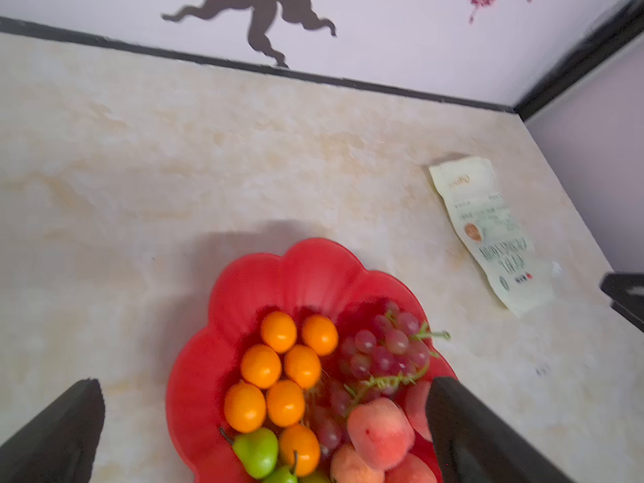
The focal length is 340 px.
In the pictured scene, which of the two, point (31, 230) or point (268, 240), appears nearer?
point (31, 230)

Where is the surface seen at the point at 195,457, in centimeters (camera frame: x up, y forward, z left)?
(-13.3, 23.1, 8.5)

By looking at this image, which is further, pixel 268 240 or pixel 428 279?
pixel 428 279

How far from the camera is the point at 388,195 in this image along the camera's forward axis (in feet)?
1.588

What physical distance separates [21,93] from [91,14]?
0.141m

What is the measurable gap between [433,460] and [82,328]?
30.8 centimetres

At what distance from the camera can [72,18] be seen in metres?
0.356

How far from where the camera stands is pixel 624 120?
680 millimetres

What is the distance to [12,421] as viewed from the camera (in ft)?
0.717

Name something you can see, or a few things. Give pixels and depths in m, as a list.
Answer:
- fruit bowl (206, 370): 0.266 m

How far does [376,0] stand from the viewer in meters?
0.491

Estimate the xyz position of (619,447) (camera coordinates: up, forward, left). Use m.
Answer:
(-0.216, 0.485, -0.330)

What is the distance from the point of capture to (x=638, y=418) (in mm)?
522

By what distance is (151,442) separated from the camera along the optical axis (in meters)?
0.259

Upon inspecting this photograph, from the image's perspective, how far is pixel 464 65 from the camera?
658 millimetres

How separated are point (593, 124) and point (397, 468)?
0.713 meters

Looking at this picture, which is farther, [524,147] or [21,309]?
[524,147]

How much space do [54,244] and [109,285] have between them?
59mm
